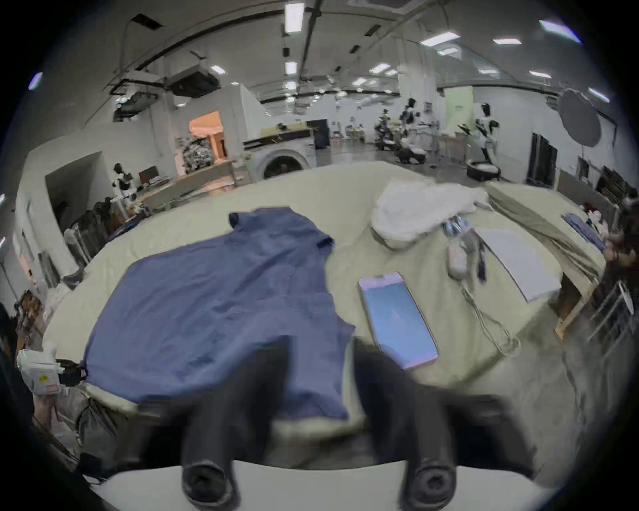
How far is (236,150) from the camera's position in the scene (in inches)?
205.49

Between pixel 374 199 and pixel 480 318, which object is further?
pixel 374 199

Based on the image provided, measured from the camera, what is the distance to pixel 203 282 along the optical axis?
0.343m

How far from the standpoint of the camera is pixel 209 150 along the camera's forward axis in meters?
1.167

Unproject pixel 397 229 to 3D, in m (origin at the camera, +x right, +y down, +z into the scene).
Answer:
(0.155, -0.052, 0.351)

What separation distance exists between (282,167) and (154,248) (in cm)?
124.8

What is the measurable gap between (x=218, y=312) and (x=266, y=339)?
11.0 cm

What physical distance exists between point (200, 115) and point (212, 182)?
584.4 cm

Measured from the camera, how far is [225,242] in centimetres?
45.2

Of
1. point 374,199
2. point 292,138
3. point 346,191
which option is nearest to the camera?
point 374,199

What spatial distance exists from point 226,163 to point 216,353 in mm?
1334

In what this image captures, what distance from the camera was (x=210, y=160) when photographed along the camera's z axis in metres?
1.194

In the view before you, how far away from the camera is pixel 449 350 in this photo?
175 mm

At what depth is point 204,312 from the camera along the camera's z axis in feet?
0.903

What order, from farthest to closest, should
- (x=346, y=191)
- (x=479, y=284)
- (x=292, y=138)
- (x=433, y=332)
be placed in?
(x=292, y=138)
(x=346, y=191)
(x=479, y=284)
(x=433, y=332)

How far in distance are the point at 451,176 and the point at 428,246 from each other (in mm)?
3690

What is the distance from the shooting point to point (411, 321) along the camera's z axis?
0.707 ft

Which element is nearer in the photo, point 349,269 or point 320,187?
point 349,269

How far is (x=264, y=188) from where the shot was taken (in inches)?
33.61

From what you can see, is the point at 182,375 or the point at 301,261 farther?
the point at 301,261

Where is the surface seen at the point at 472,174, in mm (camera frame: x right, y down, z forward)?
(2921, -1554, 2599)

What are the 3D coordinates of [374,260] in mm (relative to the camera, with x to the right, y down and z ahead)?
(98, 9, 328)

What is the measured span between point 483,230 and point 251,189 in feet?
3.154
